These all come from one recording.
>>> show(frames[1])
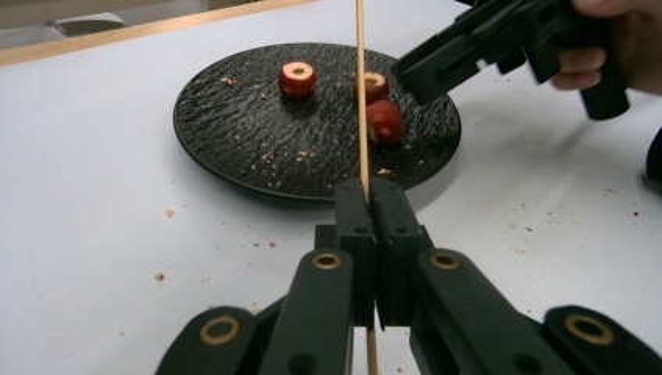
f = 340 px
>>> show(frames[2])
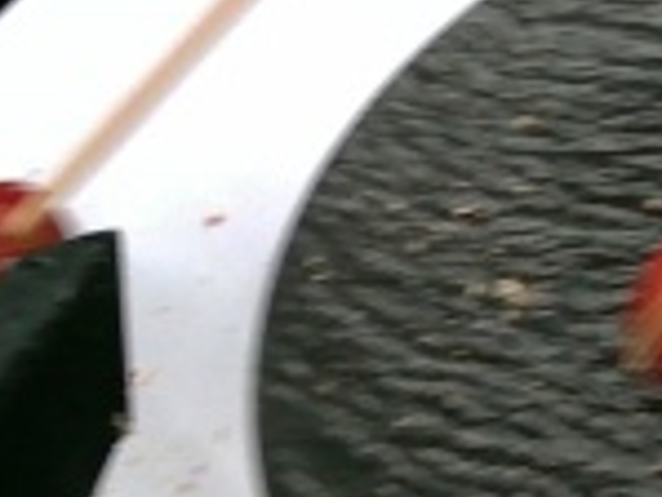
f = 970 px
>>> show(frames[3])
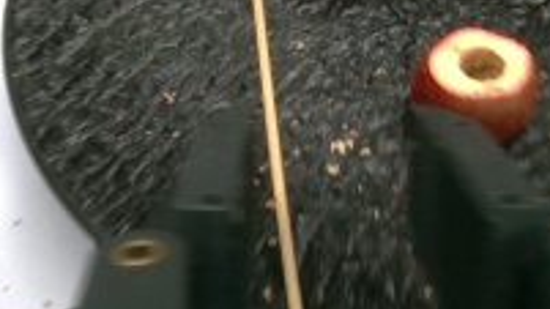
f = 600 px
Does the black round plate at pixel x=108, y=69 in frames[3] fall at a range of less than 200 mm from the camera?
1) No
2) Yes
2
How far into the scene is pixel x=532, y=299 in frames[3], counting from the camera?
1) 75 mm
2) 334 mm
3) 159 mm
1
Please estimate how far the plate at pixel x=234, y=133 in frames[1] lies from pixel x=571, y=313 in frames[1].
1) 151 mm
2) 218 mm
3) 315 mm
2
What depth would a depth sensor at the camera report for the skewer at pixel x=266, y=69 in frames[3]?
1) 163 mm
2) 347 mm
1
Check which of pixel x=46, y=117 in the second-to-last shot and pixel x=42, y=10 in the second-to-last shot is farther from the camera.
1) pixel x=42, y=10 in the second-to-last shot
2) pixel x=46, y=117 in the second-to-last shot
1
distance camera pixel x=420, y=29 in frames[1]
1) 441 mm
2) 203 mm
1
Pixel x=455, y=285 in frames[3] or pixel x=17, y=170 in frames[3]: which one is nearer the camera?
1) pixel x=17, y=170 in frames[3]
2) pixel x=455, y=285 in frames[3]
2
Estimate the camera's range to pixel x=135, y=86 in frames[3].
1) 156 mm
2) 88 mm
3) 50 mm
1
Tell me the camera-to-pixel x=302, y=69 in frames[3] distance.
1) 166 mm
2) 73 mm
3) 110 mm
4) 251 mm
1
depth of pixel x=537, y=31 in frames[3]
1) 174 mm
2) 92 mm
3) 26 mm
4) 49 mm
1
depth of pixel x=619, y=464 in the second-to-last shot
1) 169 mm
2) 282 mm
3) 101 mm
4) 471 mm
1
